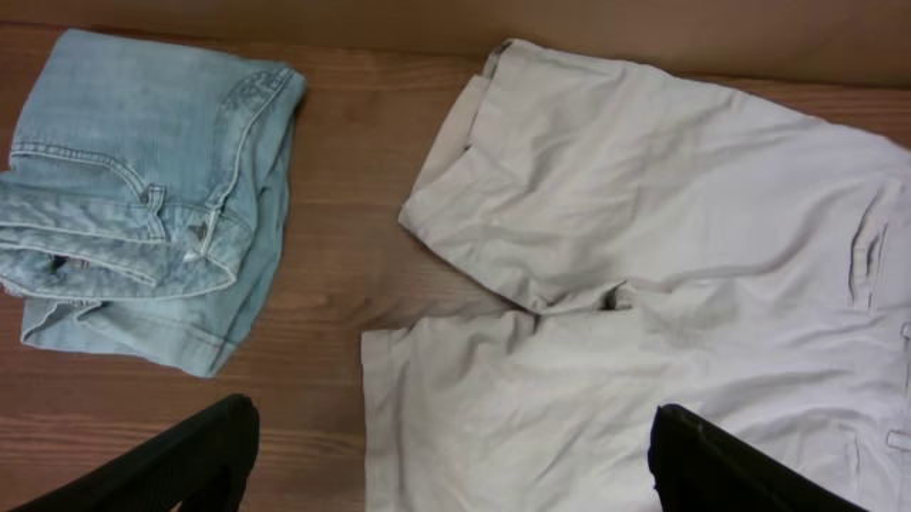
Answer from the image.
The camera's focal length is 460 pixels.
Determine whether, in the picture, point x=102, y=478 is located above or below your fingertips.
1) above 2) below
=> 2
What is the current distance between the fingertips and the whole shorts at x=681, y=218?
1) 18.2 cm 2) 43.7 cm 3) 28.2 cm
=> 2
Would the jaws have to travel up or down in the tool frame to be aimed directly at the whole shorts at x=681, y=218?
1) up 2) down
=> 2
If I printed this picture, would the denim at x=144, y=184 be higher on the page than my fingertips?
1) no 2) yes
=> 2
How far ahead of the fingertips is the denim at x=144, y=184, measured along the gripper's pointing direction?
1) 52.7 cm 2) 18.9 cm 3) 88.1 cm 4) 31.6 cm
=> 4
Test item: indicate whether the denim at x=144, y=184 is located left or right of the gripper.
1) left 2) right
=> 1
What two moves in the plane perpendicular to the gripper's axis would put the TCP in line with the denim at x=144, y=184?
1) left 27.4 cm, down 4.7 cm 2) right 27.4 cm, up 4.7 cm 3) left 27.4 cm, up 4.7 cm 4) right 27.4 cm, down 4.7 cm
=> 1
